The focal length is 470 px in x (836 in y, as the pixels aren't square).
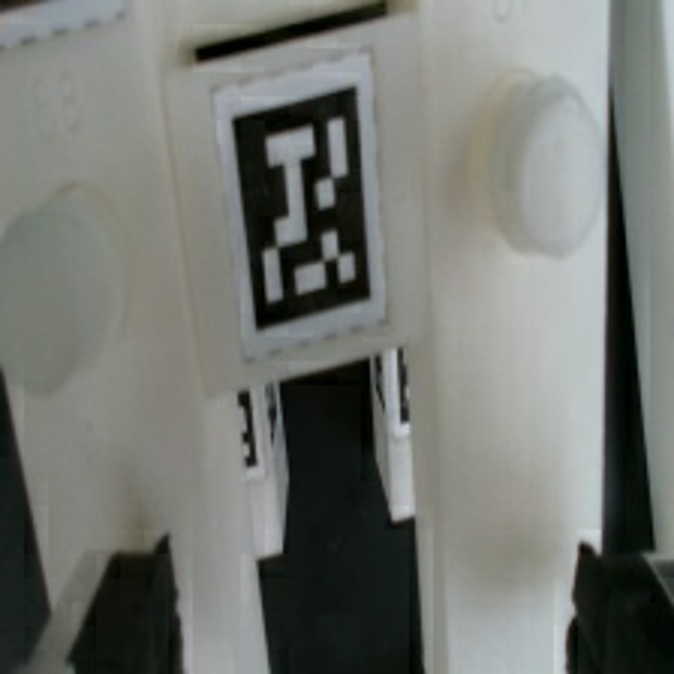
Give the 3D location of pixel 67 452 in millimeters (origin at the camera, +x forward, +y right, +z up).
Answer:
(83, -48, -12)

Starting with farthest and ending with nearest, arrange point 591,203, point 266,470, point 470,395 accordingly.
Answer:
point 266,470, point 470,395, point 591,203

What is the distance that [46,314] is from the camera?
0.064 metres

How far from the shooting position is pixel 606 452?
20.2 centimetres

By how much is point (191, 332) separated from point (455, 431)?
48 millimetres

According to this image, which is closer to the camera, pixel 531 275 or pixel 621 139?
pixel 531 275

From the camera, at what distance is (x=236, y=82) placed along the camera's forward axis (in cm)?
7.4

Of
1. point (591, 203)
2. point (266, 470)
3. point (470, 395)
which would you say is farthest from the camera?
point (266, 470)

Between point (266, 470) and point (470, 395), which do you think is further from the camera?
point (266, 470)

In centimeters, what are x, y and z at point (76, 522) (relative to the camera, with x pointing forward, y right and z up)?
(8.6, -4.8, -1.9)

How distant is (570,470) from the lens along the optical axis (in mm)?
88

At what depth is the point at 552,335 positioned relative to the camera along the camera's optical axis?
83 mm

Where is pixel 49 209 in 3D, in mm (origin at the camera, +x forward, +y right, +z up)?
(64, -39, 9)

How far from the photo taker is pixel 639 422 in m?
0.201

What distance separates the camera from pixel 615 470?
0.204m

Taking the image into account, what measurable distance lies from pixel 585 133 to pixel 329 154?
0.037 metres

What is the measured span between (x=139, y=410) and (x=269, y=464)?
0.083m

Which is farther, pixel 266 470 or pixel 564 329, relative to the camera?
pixel 266 470

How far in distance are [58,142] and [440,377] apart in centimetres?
6.5

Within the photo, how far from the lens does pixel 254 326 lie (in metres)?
0.081

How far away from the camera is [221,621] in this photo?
0.308ft

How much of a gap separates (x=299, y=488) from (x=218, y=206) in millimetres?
128

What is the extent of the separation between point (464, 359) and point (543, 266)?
0.016 metres
